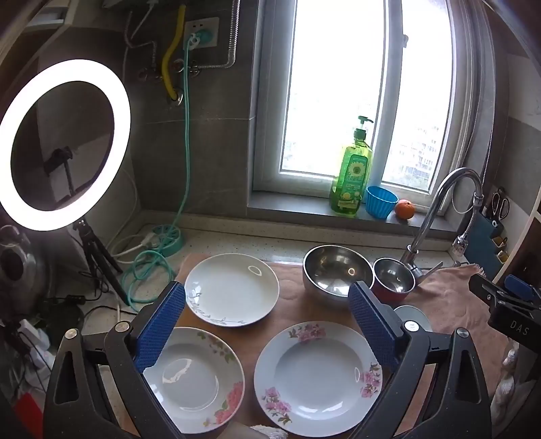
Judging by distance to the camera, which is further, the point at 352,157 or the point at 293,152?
the point at 293,152

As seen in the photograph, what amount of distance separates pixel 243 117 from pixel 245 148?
0.079 meters

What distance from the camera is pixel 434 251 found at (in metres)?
0.587

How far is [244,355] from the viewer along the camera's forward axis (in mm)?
289

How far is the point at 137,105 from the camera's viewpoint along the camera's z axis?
414mm

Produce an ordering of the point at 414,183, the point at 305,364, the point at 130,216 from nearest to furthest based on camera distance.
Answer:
the point at 305,364 < the point at 130,216 < the point at 414,183

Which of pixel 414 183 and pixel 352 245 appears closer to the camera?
pixel 352 245

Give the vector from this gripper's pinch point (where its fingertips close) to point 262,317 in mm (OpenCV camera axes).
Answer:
(-7, 119, 189)

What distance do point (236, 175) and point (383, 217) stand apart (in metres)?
0.462

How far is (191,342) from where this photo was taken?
280mm

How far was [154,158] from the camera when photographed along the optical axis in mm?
505

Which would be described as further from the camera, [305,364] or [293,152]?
[293,152]

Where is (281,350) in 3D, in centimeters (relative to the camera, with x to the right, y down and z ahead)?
(2.4, 19.6, 28.2)

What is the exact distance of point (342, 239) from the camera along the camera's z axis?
593 millimetres

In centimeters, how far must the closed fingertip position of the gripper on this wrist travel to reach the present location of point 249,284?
30.2

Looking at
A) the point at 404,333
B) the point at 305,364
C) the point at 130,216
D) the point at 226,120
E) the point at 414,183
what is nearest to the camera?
the point at 404,333

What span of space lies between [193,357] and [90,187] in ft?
1.089

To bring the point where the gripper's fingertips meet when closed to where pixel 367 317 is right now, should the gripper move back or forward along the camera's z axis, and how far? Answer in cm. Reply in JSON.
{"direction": "back", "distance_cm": 4.5}

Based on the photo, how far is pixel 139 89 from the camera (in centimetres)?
38.8

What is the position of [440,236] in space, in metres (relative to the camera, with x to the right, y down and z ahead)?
(0.639, 0.043, 0.569)

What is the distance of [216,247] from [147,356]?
1.640 ft

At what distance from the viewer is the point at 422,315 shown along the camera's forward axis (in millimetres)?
283

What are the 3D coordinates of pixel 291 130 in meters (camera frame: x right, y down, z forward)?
(0.077, -0.289, 0.588)

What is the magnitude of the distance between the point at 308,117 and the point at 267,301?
0.520 m

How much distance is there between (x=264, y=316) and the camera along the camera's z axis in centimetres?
32.2

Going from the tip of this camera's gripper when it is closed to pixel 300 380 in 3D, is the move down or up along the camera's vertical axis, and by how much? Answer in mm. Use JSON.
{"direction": "down", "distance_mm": 206}

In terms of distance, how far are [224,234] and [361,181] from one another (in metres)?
0.421
